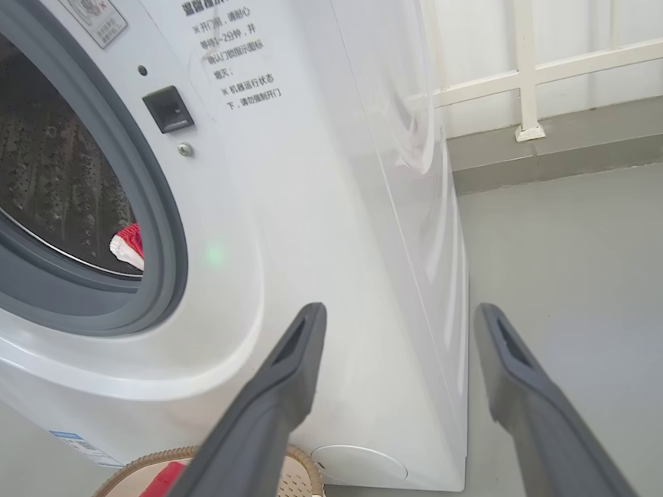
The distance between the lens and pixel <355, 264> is 22.0 centimeters.
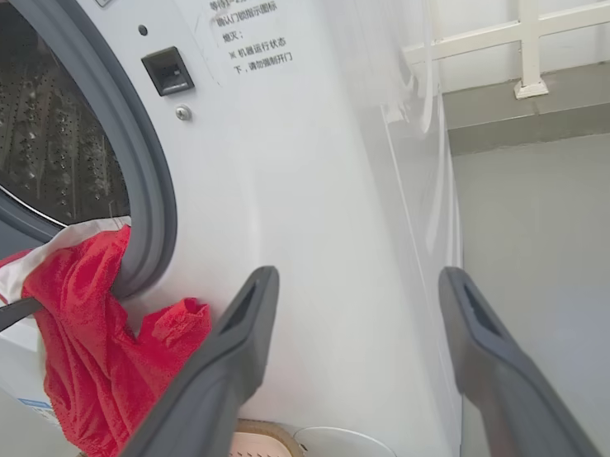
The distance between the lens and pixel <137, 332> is 38.9 centimeters.
